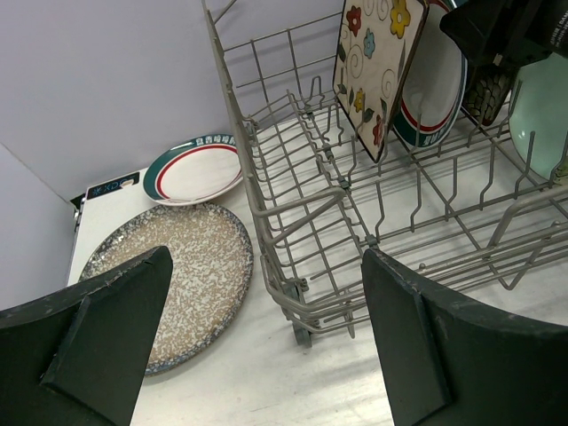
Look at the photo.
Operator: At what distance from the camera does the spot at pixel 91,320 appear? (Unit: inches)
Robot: 3.5 inches.
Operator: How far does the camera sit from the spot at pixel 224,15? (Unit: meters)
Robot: 0.522 meters.
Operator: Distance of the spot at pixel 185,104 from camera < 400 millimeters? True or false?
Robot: False.
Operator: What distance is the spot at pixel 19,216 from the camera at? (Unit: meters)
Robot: 0.562 meters.
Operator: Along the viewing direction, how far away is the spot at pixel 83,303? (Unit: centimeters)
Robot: 8.6 centimeters.
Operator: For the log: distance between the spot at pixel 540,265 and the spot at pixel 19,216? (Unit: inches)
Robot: 29.3 inches.
